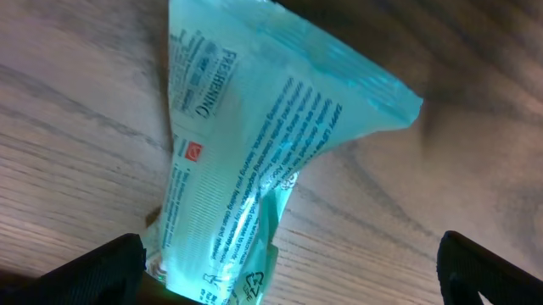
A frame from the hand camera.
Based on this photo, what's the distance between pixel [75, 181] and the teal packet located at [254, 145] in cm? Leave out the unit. 10.4
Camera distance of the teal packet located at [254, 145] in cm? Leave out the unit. 7.0
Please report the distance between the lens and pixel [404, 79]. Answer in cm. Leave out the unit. 10.7
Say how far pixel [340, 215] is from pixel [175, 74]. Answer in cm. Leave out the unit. 10.1
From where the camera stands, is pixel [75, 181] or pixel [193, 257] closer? pixel [193, 257]
